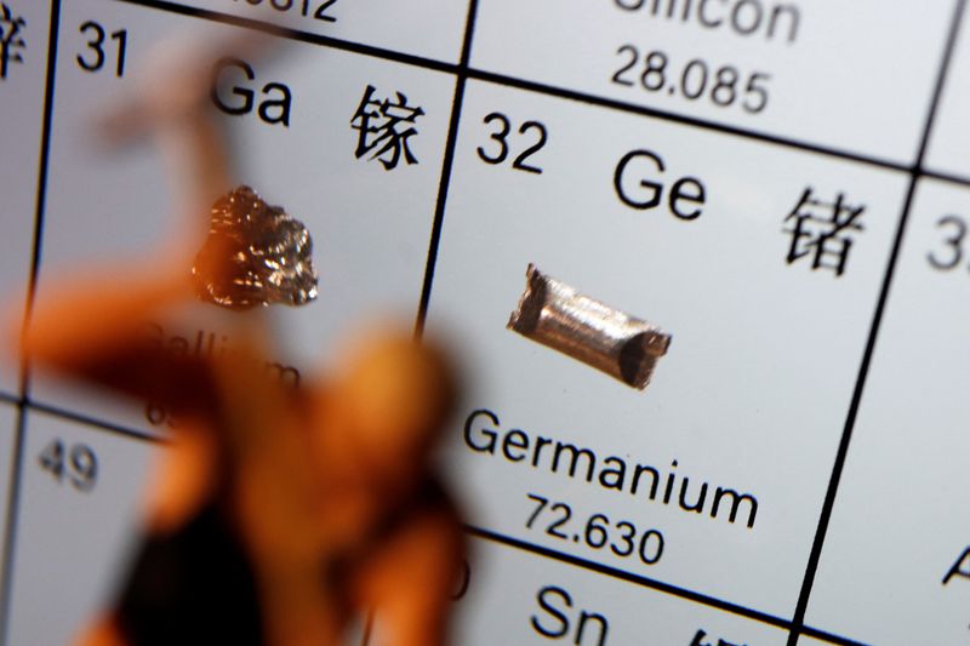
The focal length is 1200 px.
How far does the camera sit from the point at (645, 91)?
2.6 cm
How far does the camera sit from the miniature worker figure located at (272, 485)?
2.9 cm
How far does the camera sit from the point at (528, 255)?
2.7 cm
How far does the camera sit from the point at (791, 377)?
2.7 cm
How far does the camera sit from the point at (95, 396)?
3.0 cm
